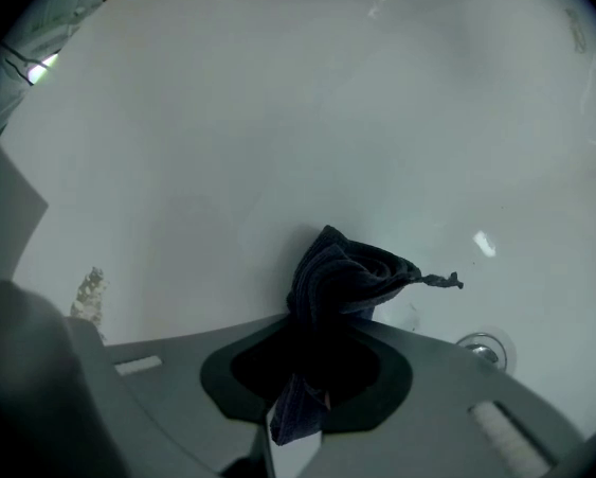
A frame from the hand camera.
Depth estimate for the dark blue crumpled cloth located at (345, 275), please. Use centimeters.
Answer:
Around 10.0 centimeters
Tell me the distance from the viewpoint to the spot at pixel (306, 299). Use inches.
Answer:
Around 3.9 inches
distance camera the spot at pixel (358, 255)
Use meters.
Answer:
Around 0.109 meters
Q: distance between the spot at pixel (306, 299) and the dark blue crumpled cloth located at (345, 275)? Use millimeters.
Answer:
Around 30 millimeters
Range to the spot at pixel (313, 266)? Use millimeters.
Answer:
Around 102 millimeters
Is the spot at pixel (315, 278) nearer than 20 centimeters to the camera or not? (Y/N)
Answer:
Y
